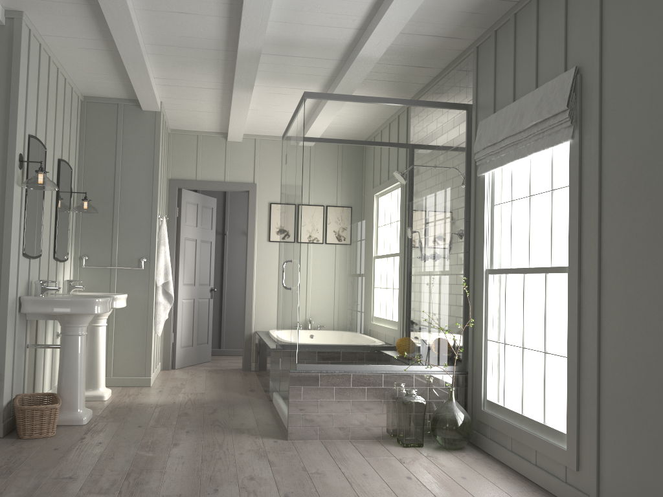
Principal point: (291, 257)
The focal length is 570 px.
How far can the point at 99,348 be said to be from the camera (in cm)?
489

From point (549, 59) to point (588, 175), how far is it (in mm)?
781

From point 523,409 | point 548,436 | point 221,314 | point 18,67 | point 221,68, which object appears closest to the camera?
point 548,436

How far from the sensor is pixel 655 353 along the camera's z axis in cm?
232

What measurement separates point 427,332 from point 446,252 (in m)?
0.58

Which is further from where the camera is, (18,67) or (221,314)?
(221,314)

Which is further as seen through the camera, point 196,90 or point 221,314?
point 221,314

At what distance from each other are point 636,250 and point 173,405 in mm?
3586

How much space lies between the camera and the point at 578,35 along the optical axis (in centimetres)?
288

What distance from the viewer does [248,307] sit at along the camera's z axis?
6676 millimetres

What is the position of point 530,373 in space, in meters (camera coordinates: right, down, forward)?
(1.35, 0.66, 3.23)

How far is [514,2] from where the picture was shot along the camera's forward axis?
136 inches

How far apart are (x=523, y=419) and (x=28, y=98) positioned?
3.78 m

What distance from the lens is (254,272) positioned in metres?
6.71

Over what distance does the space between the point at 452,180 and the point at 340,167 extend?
82 centimetres

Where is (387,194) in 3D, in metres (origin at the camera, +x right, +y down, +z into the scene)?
(0.67, -0.44, 3.99)

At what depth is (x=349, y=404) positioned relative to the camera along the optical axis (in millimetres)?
3852

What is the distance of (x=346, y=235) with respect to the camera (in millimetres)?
3938

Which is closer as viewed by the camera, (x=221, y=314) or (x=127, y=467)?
(x=127, y=467)

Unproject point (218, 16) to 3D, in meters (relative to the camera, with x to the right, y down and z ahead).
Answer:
(-0.48, -1.59, 3.76)

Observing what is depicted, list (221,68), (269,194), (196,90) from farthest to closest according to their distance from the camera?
1. (269,194)
2. (196,90)
3. (221,68)

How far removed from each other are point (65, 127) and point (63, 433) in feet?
8.46

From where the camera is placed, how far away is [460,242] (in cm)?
405
